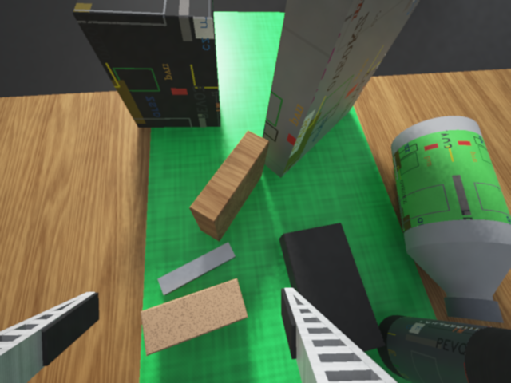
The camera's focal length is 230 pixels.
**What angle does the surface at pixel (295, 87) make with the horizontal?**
90 deg

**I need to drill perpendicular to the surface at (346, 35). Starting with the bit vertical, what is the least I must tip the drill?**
90 deg

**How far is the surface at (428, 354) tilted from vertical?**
0 deg

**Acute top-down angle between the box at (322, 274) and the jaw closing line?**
79 deg

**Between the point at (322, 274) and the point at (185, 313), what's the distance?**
4 inches

